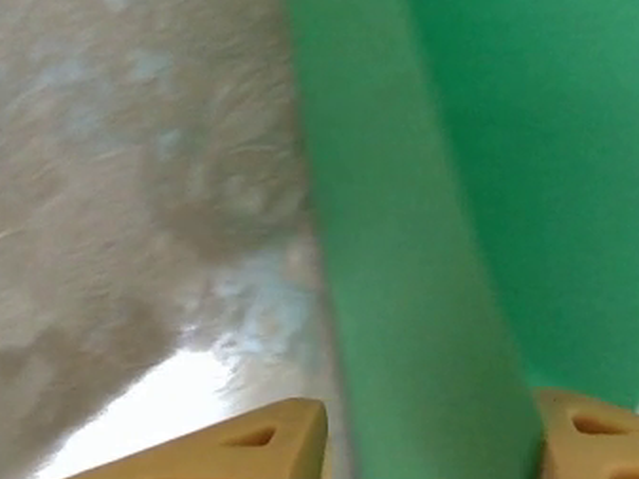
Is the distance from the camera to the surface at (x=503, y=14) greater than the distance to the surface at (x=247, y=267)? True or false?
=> false
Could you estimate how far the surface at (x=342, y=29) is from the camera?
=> Looks like 0.090m.
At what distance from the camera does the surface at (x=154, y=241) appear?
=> Approximately 0.102m.
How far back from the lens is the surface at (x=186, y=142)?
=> The camera is 0.100m from the surface at (x=186, y=142).
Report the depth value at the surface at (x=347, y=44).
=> Close to 0.090m.
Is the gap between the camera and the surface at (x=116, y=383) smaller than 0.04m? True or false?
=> false
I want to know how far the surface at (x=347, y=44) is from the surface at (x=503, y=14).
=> That's roughly 0.019m.
